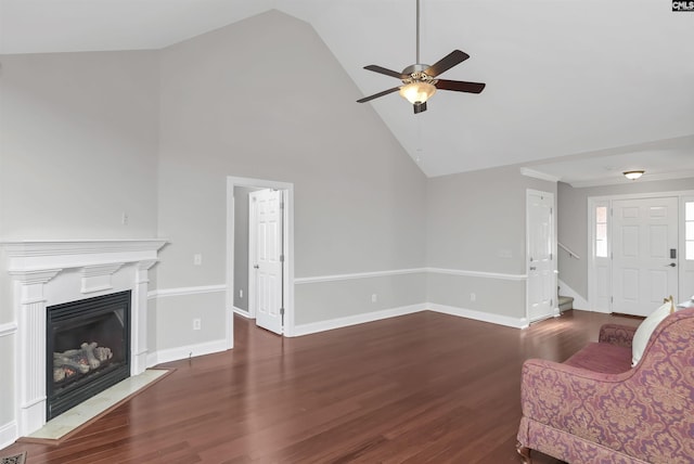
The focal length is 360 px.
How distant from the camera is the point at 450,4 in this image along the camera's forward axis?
382 centimetres

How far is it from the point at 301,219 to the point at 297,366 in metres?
2.05

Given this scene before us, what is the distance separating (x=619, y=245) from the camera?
642 centimetres

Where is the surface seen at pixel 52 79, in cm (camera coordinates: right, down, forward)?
(-236, -122, 287)

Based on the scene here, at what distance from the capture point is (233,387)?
3.34 metres

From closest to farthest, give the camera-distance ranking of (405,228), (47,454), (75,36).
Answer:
(47,454) → (75,36) → (405,228)

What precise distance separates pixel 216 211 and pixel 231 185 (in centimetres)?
38

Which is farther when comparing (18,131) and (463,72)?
(463,72)

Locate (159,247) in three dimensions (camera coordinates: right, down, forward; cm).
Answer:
(-199, 17, 381)

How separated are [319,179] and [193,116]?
74.0 inches

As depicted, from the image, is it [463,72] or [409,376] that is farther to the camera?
[463,72]

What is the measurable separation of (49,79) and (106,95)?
1.68 feet

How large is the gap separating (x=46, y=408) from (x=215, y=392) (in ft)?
3.92

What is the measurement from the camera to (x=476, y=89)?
3.14 meters

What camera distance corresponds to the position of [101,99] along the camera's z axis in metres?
3.28

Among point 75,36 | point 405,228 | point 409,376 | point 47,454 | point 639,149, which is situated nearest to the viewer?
point 47,454

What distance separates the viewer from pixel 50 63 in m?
2.85

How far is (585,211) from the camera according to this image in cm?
682

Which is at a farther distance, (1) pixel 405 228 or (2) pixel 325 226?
(1) pixel 405 228

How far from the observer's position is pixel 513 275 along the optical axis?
18.5ft

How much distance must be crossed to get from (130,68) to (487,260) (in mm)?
5534

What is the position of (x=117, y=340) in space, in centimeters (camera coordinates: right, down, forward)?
(-223, 106, 349)

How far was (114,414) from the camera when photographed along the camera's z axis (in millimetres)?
2822
